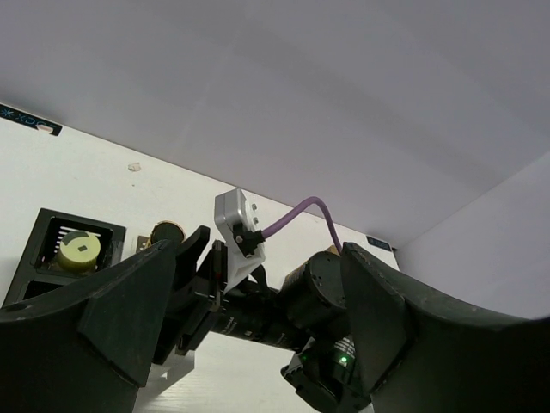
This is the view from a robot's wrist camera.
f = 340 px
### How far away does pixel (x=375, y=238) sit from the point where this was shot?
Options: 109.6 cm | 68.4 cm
109.6 cm

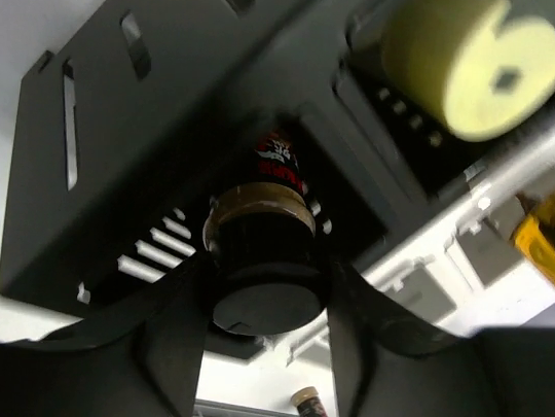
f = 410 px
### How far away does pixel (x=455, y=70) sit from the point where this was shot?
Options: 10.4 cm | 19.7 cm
10.4 cm

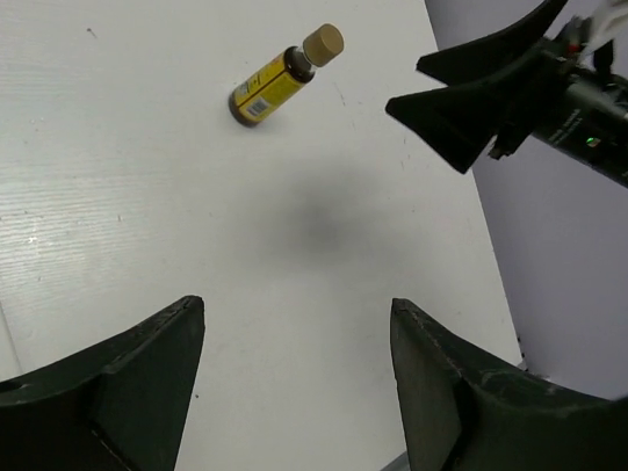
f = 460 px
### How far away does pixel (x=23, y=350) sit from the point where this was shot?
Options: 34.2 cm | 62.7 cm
34.2 cm

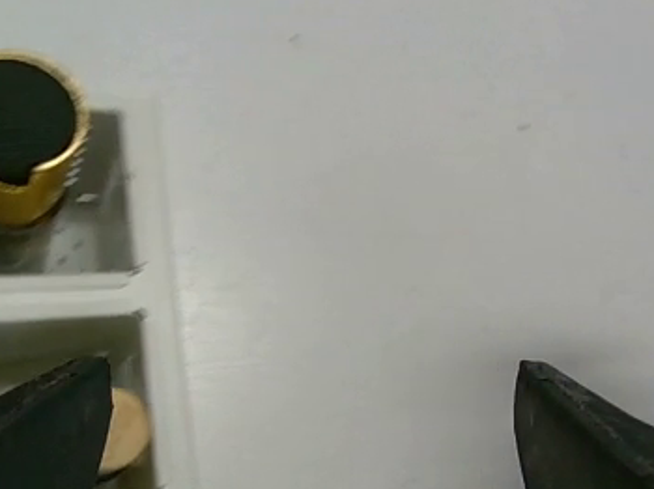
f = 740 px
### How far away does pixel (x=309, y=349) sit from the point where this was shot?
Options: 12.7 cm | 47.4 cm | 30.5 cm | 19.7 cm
47.4 cm

